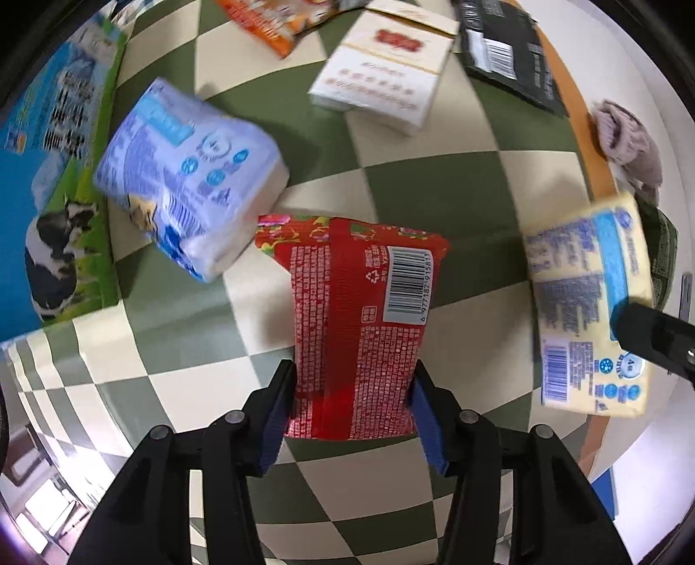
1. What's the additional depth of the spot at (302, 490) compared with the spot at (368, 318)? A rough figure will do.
4 cm
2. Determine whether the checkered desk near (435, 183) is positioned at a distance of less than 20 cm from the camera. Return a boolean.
true
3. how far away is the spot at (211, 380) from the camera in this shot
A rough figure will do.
12 cm
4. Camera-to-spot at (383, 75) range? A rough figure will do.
10 cm
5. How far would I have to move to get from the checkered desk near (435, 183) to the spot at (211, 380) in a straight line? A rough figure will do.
15 cm
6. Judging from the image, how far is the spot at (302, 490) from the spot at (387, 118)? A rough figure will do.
22 cm
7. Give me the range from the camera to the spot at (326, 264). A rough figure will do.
9 cm
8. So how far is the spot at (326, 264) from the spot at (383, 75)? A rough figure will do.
10 cm
